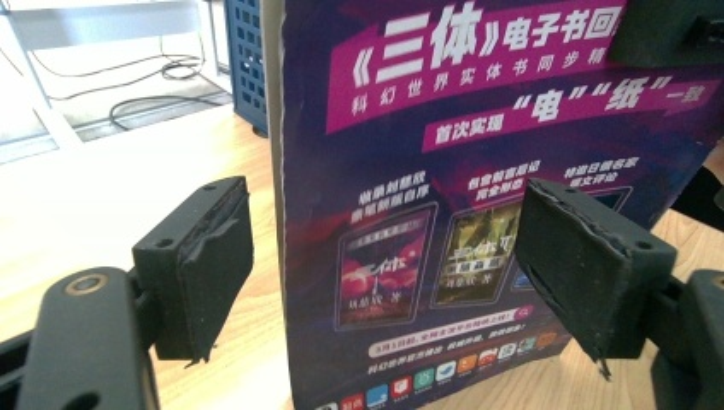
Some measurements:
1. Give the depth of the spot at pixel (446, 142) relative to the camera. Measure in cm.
Close to 12.2 cm.
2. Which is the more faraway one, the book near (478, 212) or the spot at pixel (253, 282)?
My answer is the spot at pixel (253, 282).
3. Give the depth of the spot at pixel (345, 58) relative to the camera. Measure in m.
Around 0.095 m.
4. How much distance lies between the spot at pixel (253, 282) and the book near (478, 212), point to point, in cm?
The distance is about 18.6 cm.
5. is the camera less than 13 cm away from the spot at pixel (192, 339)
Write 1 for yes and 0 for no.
1
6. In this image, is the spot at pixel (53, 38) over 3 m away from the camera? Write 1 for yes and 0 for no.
0
